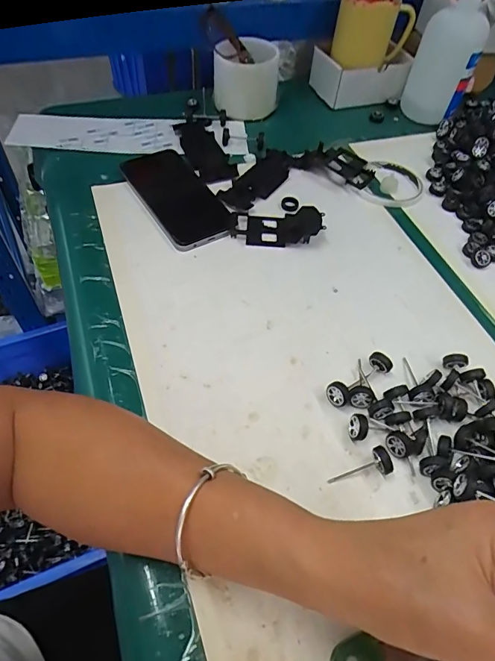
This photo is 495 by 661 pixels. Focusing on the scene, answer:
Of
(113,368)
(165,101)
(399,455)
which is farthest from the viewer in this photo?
(165,101)

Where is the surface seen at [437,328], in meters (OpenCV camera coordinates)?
(0.180, -0.002, 0.408)

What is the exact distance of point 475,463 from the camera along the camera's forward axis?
0.311m

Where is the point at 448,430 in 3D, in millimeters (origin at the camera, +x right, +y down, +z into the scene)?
(158, 78, 341)

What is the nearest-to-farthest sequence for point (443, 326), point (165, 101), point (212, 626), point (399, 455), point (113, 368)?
point (212, 626) → point (399, 455) → point (113, 368) → point (443, 326) → point (165, 101)

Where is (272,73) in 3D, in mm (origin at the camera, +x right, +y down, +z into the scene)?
(33, -342, 576)

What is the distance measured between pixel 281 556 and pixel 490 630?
86 millimetres

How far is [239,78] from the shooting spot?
0.566m

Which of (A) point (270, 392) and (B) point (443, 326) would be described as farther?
(B) point (443, 326)

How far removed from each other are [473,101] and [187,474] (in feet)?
2.350

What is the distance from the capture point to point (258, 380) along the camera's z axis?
1.191 ft

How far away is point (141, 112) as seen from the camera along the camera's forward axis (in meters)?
0.613

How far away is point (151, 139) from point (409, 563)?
1.796ft

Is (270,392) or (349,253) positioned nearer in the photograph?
(270,392)

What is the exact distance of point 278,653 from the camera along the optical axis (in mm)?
254

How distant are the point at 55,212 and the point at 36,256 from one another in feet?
1.195

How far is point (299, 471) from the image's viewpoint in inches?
12.57

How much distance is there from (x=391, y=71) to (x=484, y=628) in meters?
0.677

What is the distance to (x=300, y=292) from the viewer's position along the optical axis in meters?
0.419

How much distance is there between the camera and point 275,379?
0.365 meters

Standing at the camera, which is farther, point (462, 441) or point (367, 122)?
point (367, 122)

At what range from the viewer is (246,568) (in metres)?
0.216

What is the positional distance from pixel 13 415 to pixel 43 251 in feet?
2.001
